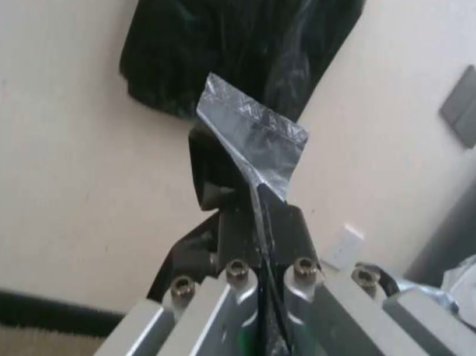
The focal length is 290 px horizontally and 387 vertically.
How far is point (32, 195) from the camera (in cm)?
42.5
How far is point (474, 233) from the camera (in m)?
0.509
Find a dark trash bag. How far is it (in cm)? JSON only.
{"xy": [298, 31], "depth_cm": 27.8}
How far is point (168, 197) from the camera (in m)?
0.503
